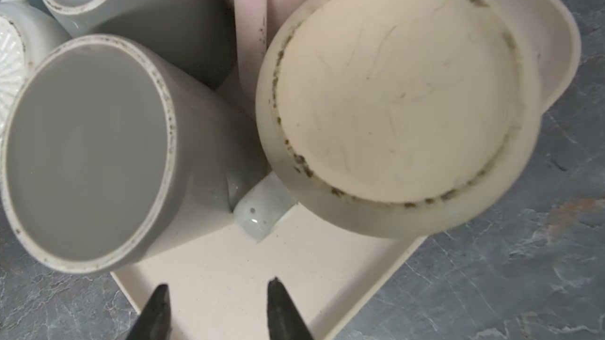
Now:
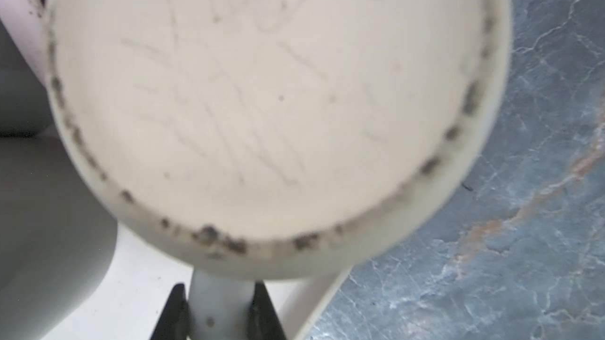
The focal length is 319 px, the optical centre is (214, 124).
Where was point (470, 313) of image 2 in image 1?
[558, 275]
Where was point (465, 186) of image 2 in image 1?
[559, 167]
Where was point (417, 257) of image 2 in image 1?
[508, 222]
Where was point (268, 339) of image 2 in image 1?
on the gripper
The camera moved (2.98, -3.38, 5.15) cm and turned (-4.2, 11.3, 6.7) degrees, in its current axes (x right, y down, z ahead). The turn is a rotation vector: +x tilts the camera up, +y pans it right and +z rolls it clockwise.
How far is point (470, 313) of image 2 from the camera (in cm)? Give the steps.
In image 1: (558, 275)
Lens distortion: small, but non-square pixels can throw off triangulation
Depth ≈ 12.5 cm
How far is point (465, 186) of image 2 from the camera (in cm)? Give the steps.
In image 1: (559, 167)
Lens distortion: small
Without the rotation = (559, 167) rotated by (4.2, -11.3, -6.7) degrees = (446, 108)
Shift in y = 108 − 186 = -78 px
Pixels from centre = 108 − 124 = -16 px
Depth = (focal length × move down − pixels from centre × move ahead) ÷ shift = (319 × (-3.38) − (-16) × 5.15) ÷ (-78) = (-1078.22 − (-82.4)) ÷ (-78) = -995.82 ÷ (-78) = 12.8 cm
